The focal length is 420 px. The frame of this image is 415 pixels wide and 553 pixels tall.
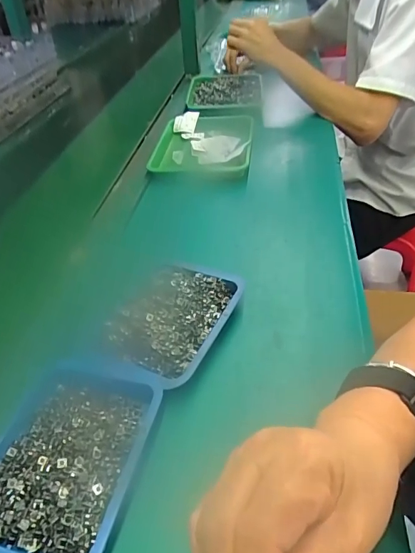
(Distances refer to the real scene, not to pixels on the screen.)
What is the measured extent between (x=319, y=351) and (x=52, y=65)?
1.006m

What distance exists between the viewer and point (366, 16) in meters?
0.891

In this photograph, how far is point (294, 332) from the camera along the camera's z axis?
0.420m

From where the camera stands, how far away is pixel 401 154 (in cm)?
101.5

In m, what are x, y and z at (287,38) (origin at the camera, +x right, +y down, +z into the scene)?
(0.204, -0.611, 1.069)

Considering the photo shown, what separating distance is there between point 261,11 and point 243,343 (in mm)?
1938

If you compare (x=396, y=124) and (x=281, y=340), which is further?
(x=396, y=124)

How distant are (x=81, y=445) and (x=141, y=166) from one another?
466 mm

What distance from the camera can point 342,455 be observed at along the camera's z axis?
18.5cm

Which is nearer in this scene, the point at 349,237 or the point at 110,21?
the point at 349,237

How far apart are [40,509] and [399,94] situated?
86.0 cm

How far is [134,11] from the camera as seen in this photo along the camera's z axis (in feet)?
5.970

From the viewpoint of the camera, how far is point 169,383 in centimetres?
35.9

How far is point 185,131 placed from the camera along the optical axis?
79.4 cm

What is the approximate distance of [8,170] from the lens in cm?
89.8

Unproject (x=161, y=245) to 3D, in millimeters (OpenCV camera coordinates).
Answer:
(-78, -53, 705)

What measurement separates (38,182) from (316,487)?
3.274 feet

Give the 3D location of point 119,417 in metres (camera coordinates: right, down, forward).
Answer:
(-0.074, 0.118, 0.349)

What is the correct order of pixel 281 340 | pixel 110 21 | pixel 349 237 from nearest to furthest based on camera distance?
pixel 281 340
pixel 349 237
pixel 110 21

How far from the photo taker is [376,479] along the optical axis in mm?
191

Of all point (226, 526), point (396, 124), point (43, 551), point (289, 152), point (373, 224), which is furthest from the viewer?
point (373, 224)

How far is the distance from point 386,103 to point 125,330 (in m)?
0.684
